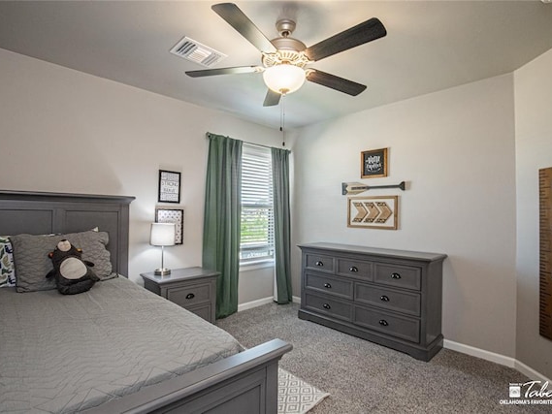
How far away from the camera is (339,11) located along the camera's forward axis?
182 cm

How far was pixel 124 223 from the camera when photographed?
288 centimetres

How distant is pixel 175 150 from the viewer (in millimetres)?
3331

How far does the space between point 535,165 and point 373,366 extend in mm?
2106

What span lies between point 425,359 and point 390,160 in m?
2.01

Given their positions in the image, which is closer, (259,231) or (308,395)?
(308,395)

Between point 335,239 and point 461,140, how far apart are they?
69.8 inches

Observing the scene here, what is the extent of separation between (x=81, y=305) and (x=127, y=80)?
7.00 ft

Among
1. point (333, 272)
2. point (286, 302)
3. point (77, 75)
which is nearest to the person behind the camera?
point (77, 75)

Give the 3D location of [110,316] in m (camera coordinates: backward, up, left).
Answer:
(-1.59, -0.59, 0.89)

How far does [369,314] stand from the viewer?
3.06m

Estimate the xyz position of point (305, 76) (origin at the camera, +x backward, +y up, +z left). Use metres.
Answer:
(-1.87, 0.82, -0.18)

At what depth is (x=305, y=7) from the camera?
1788 millimetres

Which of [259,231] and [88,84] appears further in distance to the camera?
[259,231]

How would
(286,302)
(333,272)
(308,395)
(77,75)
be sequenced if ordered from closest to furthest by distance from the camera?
1. (308,395)
2. (77,75)
3. (333,272)
4. (286,302)

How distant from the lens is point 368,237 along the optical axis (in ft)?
11.7

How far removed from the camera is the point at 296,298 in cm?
432

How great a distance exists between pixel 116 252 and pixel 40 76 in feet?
5.37

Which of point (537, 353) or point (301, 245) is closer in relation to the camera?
point (537, 353)

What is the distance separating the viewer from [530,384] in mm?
2329

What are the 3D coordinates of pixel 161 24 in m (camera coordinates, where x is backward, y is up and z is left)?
(-1.97, 1.21, 0.76)

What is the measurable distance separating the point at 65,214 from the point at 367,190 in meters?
3.08

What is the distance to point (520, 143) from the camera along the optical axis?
256 centimetres
